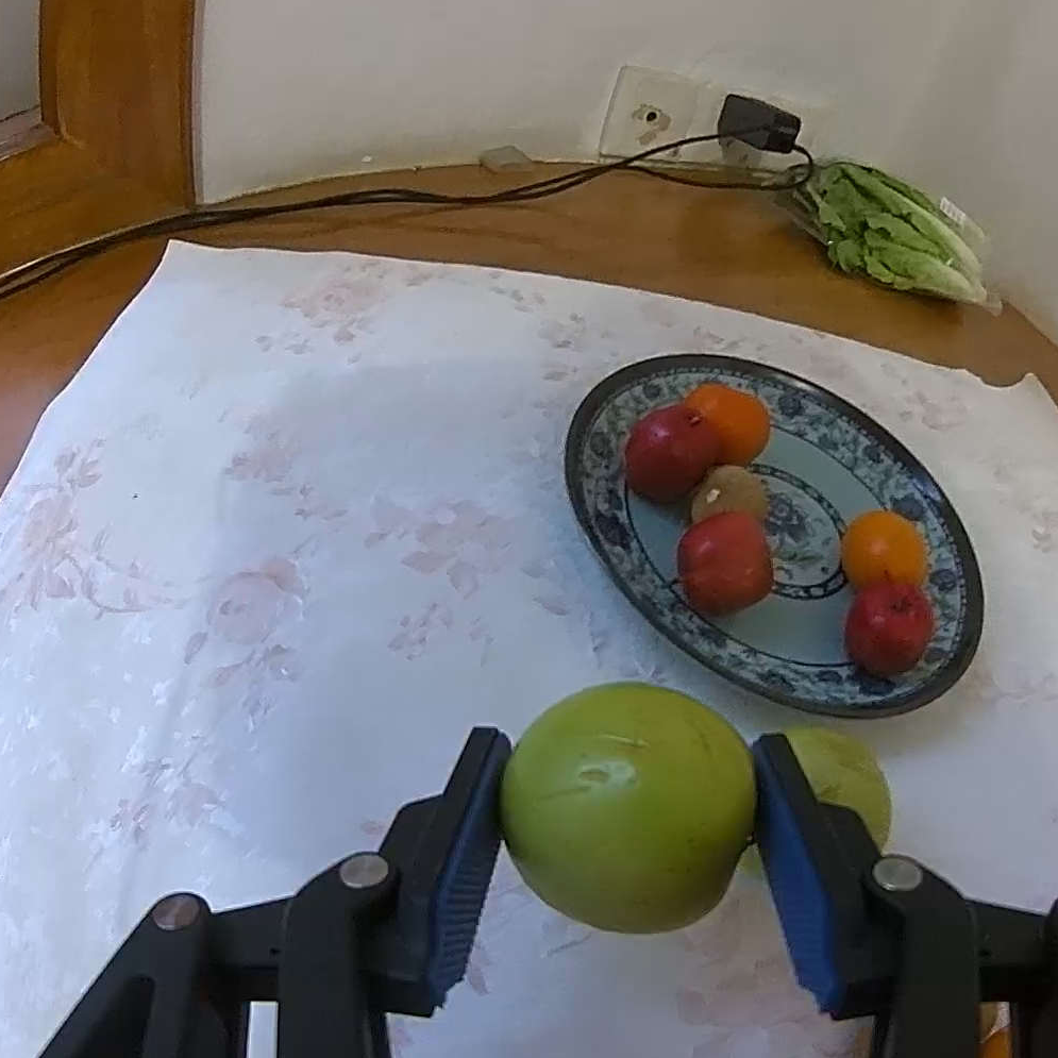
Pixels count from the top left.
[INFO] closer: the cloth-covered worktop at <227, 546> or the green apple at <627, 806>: the green apple
